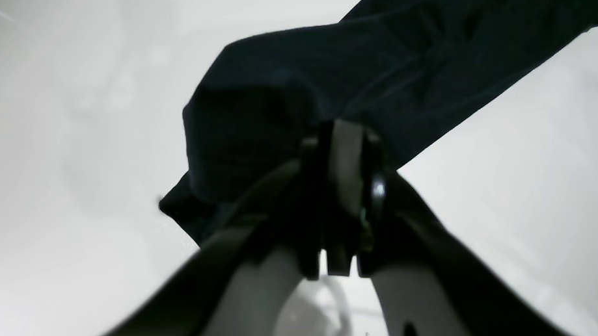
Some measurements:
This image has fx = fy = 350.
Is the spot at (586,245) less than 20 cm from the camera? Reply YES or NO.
NO.
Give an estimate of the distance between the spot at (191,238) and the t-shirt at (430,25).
30.0 cm.
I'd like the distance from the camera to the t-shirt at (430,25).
32.8 cm.
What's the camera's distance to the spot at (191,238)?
33.6 cm.
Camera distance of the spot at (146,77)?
33.6 cm.
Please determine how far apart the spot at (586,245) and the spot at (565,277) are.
4.1 cm.
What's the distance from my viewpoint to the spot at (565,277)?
33.2 cm.
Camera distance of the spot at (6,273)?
33.8 cm.
